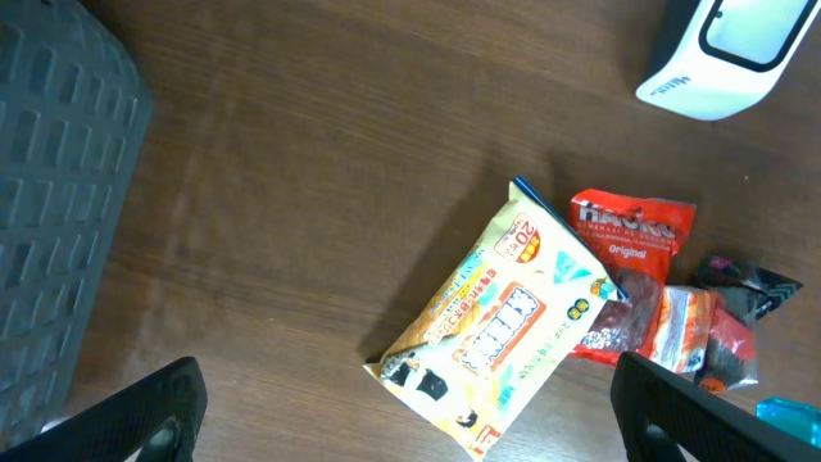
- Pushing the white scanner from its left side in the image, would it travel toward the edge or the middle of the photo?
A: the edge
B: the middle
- A
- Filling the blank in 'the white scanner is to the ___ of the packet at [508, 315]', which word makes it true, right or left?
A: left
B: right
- B
